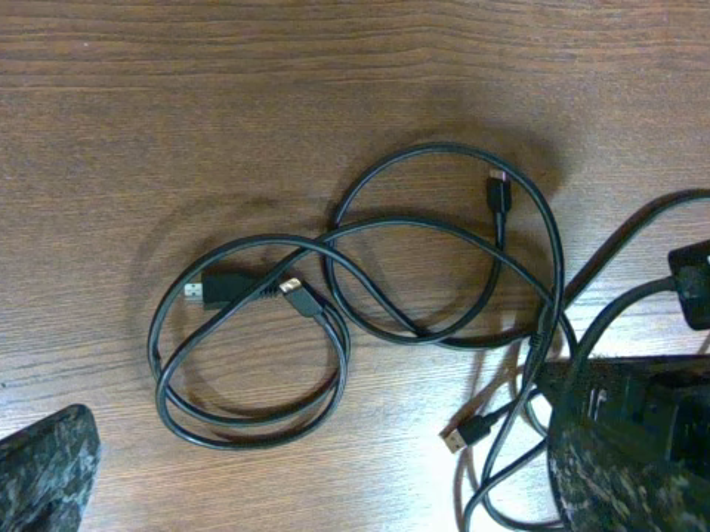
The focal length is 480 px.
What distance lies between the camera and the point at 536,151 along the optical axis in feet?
0.98

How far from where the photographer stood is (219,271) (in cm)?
27.6

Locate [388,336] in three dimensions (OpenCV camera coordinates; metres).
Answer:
(0.021, 0.044, 0.304)

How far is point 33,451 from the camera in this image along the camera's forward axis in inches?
2.83

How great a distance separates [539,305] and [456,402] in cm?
8.8

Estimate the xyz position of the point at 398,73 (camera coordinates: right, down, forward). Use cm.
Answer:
(2.4, -10.8, 26.9)

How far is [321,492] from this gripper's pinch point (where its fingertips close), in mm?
268

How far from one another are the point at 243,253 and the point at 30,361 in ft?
0.45

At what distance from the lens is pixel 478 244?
11.72 inches

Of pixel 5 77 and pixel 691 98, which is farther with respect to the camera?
pixel 691 98

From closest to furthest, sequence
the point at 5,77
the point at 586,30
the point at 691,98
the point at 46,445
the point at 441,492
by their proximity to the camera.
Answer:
the point at 46,445 < the point at 5,77 < the point at 586,30 < the point at 691,98 < the point at 441,492

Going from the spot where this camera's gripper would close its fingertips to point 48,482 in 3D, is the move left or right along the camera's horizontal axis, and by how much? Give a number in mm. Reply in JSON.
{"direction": "left", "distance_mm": 46}

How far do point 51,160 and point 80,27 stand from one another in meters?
0.07

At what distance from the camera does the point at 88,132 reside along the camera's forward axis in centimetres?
24.2

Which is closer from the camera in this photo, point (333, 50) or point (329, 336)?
point (333, 50)

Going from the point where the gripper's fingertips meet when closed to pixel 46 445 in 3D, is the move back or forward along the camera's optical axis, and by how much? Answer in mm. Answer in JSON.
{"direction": "back", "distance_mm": 20}

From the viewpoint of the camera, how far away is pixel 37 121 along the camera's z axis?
0.23 m

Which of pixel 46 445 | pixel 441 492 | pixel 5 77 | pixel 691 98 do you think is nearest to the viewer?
pixel 46 445

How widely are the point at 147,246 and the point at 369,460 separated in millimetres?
205

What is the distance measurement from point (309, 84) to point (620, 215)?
22.1 centimetres

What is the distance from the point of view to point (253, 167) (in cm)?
26.5

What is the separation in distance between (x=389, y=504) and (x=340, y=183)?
0.765 feet

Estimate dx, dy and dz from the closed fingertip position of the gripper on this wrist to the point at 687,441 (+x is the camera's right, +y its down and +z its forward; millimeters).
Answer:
(151, 43, 120)

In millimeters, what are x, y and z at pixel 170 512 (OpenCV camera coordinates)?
(-122, 162, 310)

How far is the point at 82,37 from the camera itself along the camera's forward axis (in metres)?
0.23

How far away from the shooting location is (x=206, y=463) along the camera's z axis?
30.6 centimetres
